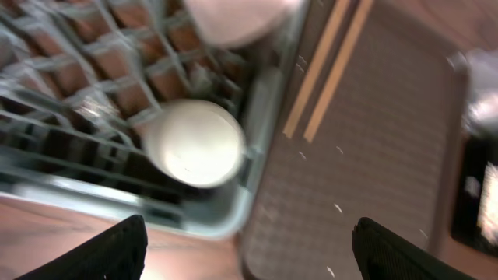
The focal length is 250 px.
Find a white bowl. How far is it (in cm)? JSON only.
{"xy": [194, 141], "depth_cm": 16.7}
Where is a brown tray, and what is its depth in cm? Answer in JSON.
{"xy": [372, 169], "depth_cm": 34.2}
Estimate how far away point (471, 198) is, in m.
0.38
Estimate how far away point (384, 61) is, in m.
0.36
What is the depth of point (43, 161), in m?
0.21
